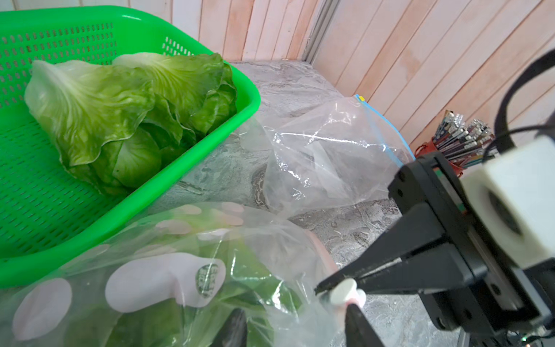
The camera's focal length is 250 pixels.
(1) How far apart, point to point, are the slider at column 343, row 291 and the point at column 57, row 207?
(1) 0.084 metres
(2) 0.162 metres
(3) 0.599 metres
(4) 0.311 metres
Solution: 4
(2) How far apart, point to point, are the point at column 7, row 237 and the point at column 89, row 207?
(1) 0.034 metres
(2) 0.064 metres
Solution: 2
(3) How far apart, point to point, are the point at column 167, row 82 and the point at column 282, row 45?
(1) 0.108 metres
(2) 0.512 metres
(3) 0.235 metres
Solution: 2
